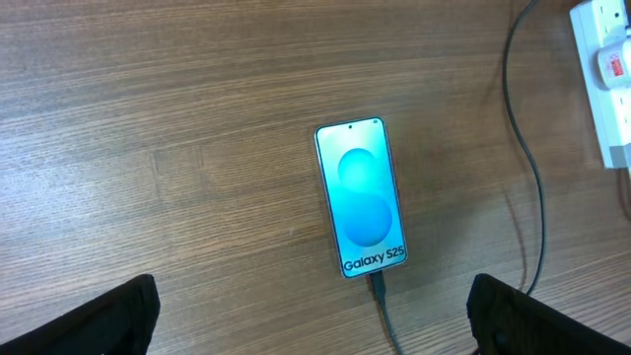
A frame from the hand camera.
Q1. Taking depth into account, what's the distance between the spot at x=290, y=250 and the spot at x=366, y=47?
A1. roughly 210 millimeters

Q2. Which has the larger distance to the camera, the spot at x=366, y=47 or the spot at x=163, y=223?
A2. the spot at x=366, y=47

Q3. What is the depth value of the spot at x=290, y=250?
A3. roughly 296 millimeters

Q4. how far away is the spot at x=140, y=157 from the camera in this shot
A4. roughly 262 millimeters

